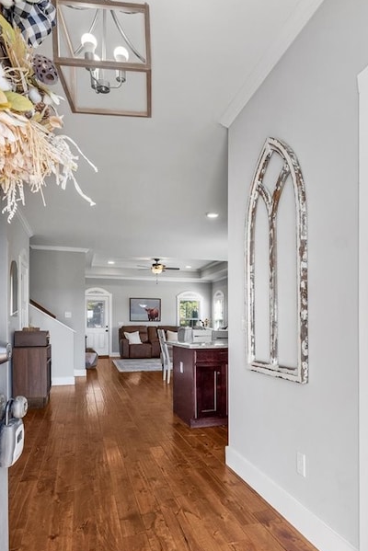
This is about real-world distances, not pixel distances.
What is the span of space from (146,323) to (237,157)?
35.8 ft

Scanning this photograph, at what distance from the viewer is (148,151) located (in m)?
4.16

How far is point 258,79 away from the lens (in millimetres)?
2810

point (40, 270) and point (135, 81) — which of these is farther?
point (40, 270)

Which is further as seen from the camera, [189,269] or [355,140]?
[189,269]

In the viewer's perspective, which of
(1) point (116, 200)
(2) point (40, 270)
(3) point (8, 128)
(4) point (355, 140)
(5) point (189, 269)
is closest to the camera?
(3) point (8, 128)

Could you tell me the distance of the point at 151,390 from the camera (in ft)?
22.8

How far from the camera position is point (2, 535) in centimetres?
114

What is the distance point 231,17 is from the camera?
2.36 m

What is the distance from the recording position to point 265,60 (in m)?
2.65

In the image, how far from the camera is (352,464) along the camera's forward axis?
5.45 feet

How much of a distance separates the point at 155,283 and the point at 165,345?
226 inches

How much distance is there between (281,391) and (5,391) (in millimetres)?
1575

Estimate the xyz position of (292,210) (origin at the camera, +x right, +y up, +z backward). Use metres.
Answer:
(0.60, 0.35, -2.36)

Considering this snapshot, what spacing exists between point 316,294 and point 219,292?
11277 millimetres

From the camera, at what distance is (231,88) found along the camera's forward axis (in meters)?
3.04

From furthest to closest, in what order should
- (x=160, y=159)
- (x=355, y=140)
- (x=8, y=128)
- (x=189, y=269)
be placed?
(x=189, y=269) → (x=160, y=159) → (x=355, y=140) → (x=8, y=128)

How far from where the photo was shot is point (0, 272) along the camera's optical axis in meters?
1.19

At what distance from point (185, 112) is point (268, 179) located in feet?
3.53

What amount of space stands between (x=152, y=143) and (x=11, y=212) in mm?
3257

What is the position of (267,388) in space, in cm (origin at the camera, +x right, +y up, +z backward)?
(51, -70, -252)

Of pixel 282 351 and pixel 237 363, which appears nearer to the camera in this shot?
pixel 282 351

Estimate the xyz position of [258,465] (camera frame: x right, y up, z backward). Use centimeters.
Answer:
(48, -123, -258)
